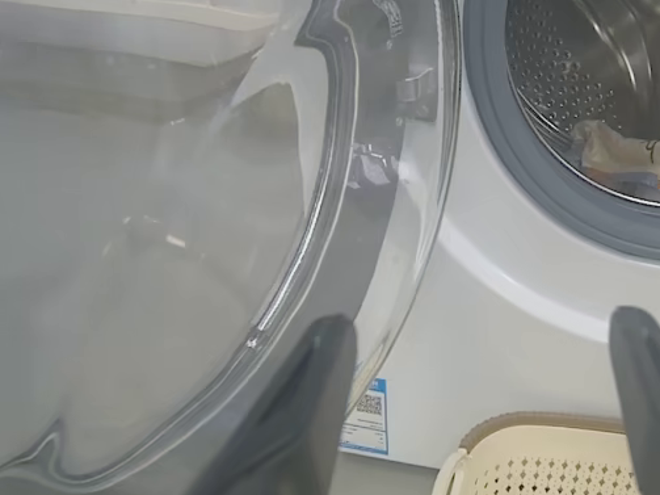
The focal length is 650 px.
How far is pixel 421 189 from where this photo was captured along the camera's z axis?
305mm

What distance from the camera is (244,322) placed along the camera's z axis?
33.9cm

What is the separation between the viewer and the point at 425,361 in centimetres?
55.2

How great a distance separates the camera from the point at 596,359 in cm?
48.3

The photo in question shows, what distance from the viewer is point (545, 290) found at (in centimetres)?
48.7

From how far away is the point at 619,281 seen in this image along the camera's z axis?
46.0 centimetres

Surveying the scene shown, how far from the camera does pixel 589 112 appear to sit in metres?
0.703
